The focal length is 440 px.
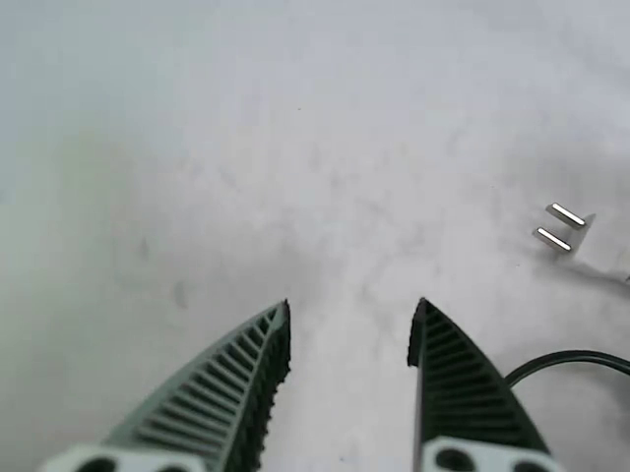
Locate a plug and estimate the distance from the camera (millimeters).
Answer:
(615, 260), 180 millimeters

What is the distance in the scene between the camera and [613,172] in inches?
7.62

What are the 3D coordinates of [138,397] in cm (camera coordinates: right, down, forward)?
(-7.2, 6.5, 18.1)

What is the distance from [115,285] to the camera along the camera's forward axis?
0.196 metres

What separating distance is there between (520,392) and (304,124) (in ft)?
0.481

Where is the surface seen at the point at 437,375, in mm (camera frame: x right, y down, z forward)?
(27, 31, 99)

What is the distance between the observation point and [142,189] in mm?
208

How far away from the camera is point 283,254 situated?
0.194m

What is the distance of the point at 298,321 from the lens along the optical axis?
18.5 cm

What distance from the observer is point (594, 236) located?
182mm

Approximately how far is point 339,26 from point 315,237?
11.2cm

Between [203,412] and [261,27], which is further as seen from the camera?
[261,27]

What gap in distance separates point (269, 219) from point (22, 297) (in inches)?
4.51

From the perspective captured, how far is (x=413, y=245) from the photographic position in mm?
191

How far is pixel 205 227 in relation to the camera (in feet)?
0.657

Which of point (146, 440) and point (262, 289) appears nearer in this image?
point (146, 440)

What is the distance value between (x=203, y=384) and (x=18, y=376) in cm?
14.0
